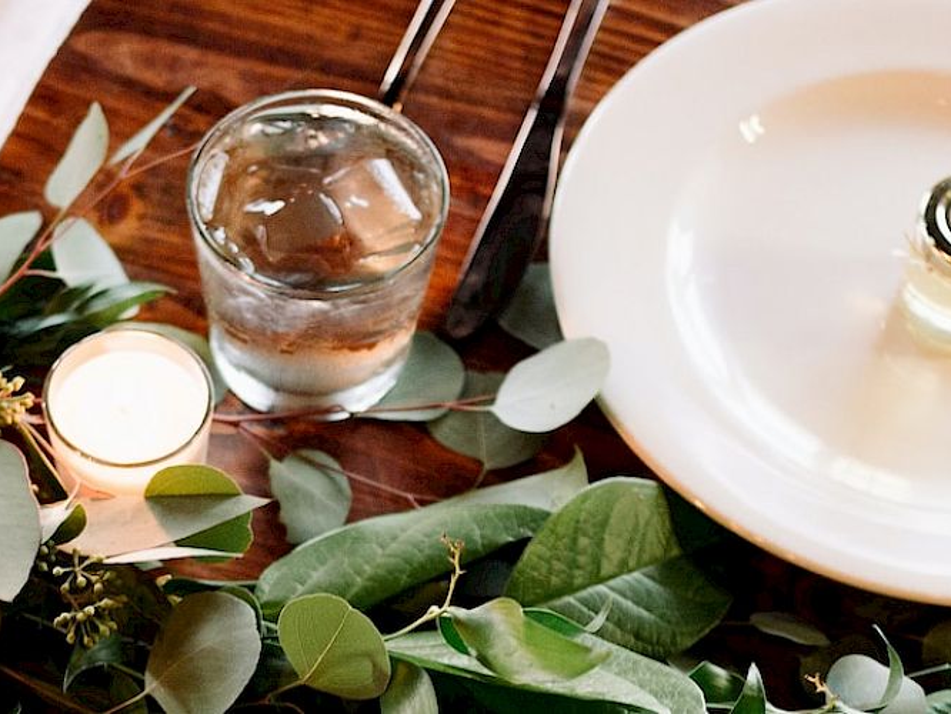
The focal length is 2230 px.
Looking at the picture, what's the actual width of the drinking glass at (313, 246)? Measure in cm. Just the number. 7.9
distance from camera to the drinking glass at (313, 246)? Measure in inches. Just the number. 29.7
